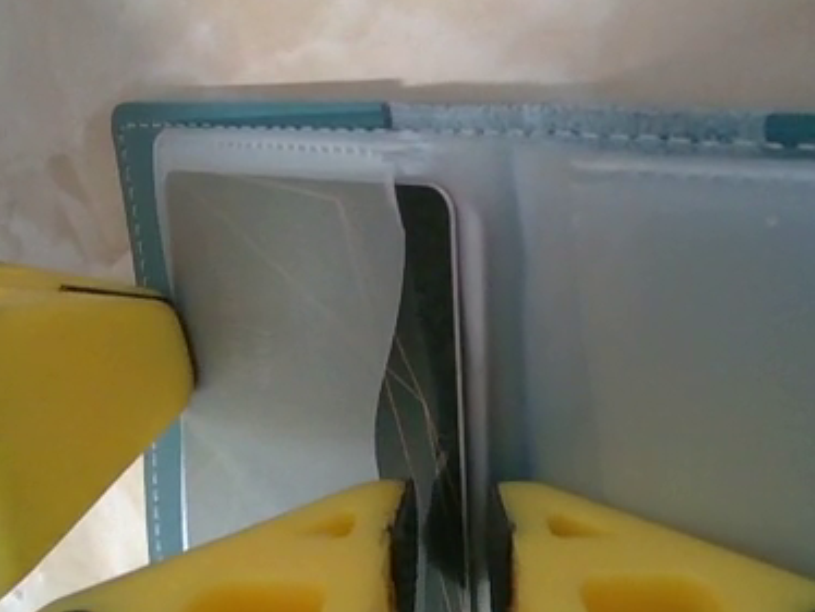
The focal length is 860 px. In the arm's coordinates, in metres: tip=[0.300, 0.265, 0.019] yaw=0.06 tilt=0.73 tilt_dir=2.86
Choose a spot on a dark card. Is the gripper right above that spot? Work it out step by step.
Dark card: pixel (430, 321)
Going straight down, the gripper lands at: (455, 522)
Gap right in the picture ≈ -0.004 m
Gap up in the picture ≈ 0.023 m
Picture right, in the arm's axes = (cos(yaw), sin(yaw)) = (cos(0.06), sin(0.06)) = (0.998, 0.060)
Picture up, in the arm's axes = (-sin(yaw), cos(yaw)) = (-0.060, 0.998)
Move = gap right × picture right + gap up × picture up = -0.004 × (0.998, 0.060) + 0.023 × (-0.060, 0.998) = (-0.005, 0.023) m
Target = tip + move = (0.300, 0.265) + (-0.005, 0.023) = (0.295, 0.288) m
Length of the move = √((-0.005)² + 0.023²) = 0.024 m
Lined up (within 0.02 m)? 0.024 ≥ 0.02, so no
